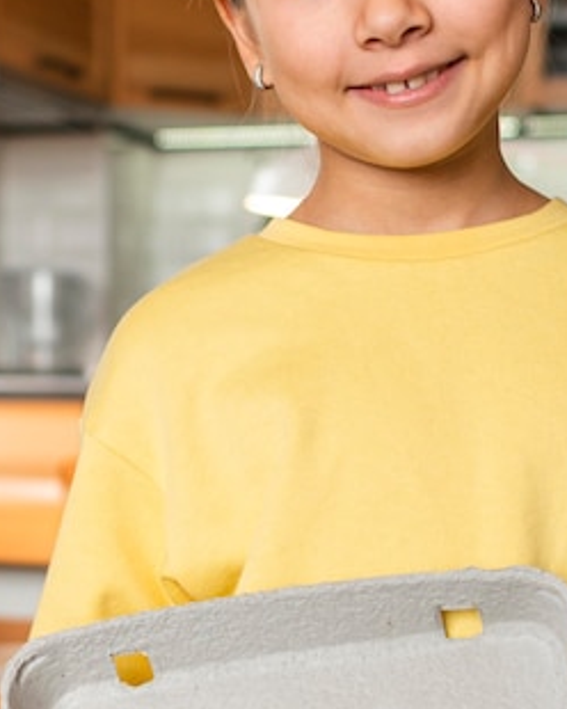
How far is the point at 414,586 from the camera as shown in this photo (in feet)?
2.28

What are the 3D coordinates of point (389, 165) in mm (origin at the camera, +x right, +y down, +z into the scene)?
(62, -109, 872)

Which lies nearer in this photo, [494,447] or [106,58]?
[494,447]

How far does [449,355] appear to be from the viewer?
835mm

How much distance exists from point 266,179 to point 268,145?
2563 millimetres

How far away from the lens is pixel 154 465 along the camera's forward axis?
2.86 ft

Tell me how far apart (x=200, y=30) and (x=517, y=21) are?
3.74m

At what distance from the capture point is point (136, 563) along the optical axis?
2.88ft

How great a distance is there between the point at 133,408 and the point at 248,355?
76mm

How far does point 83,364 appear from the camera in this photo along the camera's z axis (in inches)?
179

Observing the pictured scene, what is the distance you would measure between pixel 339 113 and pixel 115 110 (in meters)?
3.69

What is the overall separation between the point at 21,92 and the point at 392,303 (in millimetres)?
3334

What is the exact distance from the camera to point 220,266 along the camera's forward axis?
0.91 m

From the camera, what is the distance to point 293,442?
0.83 meters

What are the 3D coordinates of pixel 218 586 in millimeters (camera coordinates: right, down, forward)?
(-38, 134, 865)

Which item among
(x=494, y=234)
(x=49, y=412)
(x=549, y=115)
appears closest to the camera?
(x=494, y=234)

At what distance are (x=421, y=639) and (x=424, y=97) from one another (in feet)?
0.99

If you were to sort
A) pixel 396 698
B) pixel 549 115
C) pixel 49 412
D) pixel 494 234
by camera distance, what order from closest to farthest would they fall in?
pixel 396 698 < pixel 494 234 < pixel 49 412 < pixel 549 115

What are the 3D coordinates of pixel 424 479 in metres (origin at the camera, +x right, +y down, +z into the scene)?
(0.08, 0.07, 0.81)

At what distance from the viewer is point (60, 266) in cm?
473

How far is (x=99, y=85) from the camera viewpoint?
439 centimetres

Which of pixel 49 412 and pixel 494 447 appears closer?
pixel 494 447

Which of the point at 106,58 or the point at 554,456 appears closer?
the point at 554,456
